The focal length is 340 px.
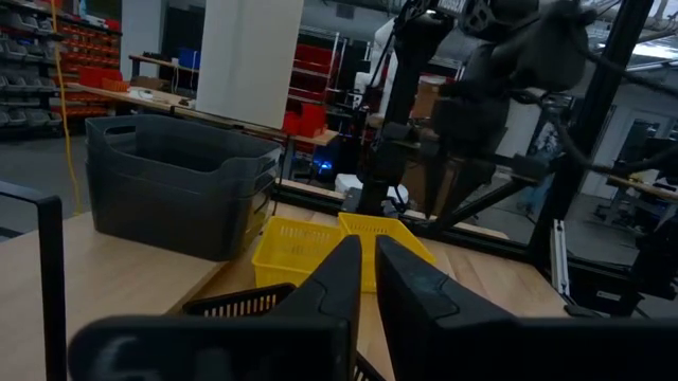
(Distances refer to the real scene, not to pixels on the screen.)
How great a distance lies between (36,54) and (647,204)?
6.364m

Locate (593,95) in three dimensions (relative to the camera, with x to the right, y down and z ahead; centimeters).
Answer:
(47.1, -18.3, 63.3)

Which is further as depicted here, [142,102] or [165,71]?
[165,71]

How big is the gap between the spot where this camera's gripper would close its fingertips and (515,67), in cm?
30.7

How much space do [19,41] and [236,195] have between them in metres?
4.414

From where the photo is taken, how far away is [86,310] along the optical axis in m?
0.283

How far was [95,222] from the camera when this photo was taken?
1.320ft

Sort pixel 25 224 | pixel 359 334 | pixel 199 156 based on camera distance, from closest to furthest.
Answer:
pixel 359 334
pixel 199 156
pixel 25 224

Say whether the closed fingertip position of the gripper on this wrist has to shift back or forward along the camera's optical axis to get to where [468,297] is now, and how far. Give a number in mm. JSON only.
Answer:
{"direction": "back", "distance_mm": 44}

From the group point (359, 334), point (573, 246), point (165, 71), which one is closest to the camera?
point (359, 334)

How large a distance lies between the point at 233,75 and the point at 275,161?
0.651 feet

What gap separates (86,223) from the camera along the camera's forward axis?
41.9 centimetres

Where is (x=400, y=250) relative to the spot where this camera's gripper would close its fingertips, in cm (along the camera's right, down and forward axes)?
(0.6, -0.4, -1.7)

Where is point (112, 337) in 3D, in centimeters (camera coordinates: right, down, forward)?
(-2.2, 1.4, 3.3)

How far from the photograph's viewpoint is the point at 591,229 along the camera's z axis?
142.43 inches

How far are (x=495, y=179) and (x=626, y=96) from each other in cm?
464.8

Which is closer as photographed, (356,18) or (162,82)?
(162,82)

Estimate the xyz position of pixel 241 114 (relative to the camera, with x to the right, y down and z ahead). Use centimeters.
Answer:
(-17.0, -13.3, 57.8)

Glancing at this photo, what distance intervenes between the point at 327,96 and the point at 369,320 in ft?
10.678

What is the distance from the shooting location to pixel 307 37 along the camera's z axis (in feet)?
12.712

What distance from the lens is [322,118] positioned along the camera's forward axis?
7.761ft

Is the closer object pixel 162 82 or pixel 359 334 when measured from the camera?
pixel 359 334

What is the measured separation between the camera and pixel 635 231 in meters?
3.545

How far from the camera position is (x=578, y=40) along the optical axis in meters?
0.313

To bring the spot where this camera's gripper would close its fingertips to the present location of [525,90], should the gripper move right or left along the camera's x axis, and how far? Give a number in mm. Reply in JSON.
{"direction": "right", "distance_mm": 171}

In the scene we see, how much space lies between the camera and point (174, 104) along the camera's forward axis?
2359 mm

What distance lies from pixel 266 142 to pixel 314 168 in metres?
2.771
